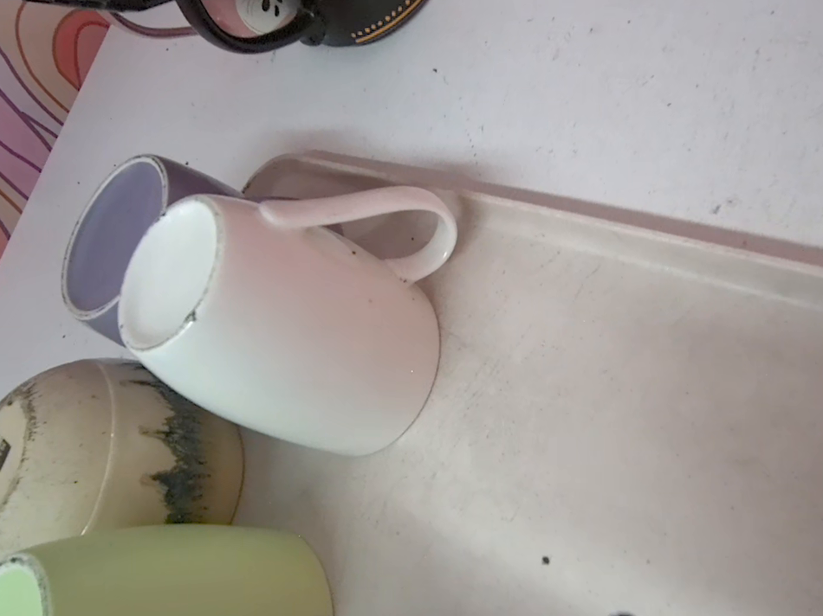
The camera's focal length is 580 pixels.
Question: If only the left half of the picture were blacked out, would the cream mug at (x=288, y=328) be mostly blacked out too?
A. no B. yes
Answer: B. yes

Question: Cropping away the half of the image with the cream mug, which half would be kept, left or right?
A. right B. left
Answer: A. right

